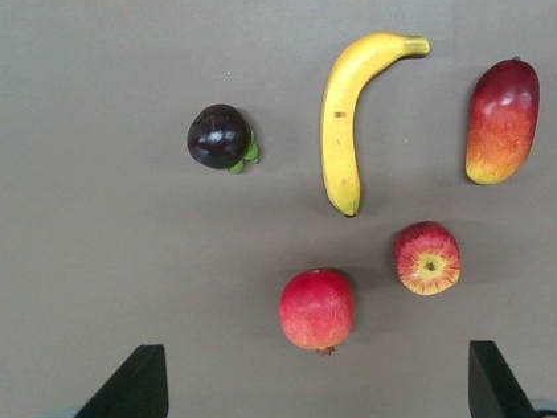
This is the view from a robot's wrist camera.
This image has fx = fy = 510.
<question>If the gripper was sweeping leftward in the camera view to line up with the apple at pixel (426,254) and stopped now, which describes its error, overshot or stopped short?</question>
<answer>overshot</answer>
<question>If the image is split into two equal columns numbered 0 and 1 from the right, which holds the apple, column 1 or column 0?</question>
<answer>column 0</answer>
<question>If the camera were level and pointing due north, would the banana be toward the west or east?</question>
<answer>east</answer>
